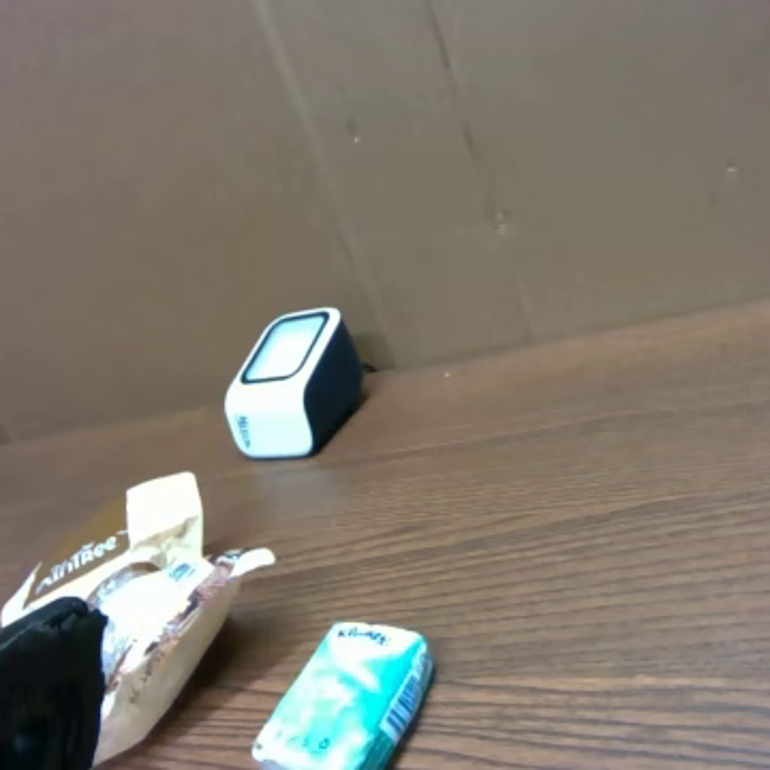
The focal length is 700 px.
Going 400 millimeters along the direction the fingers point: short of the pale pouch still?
No
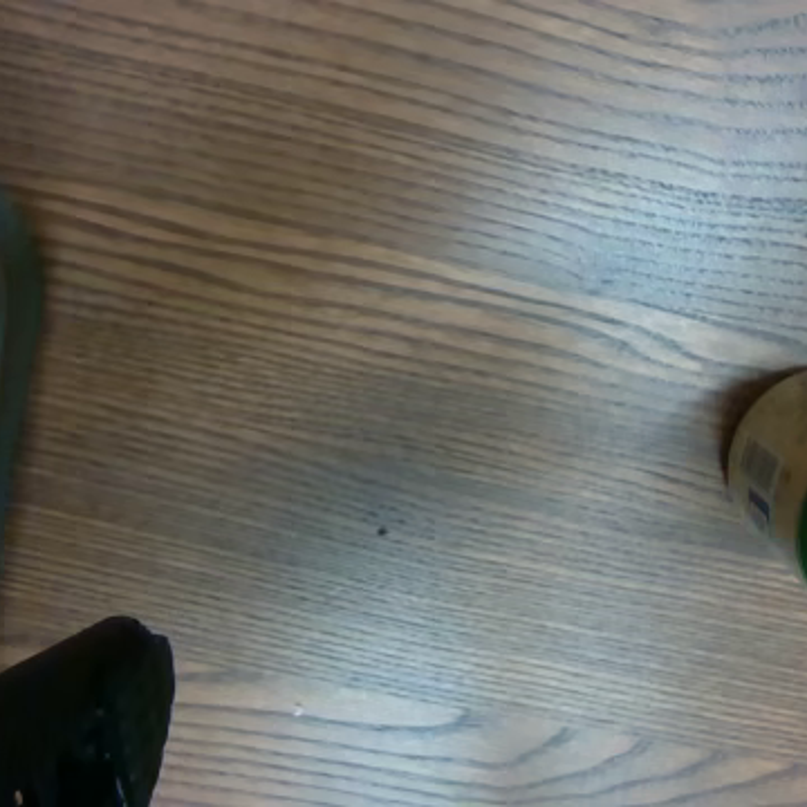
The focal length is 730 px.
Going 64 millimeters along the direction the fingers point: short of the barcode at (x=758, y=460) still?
Yes
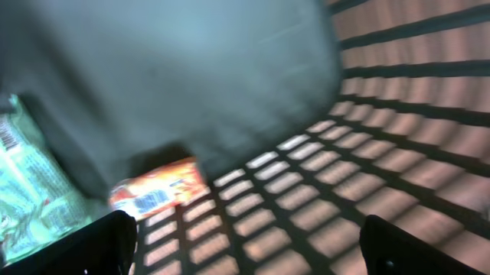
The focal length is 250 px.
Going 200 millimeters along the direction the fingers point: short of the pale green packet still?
No
